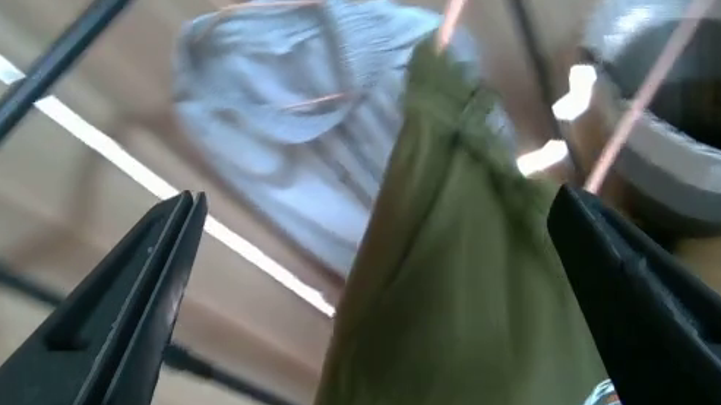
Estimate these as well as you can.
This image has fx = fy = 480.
Question: Work out how far point column 291, row 108 is from the camera's viewpoint. (in centimeters) Leave out the unit.
Answer: 59.1

Question: Determine the distance from point column 110, row 206 to point column 300, row 106. (in centimeters) Leave out the unit.
Answer: 30.5

Question: So how far away from us is point column 110, row 206 in this picture in centimeters? Leave out the unit.
Answer: 64.3

Question: Along the viewing direction, how far away is point column 225, row 136 in centimeters? Leave out the unit.
Answer: 63.7

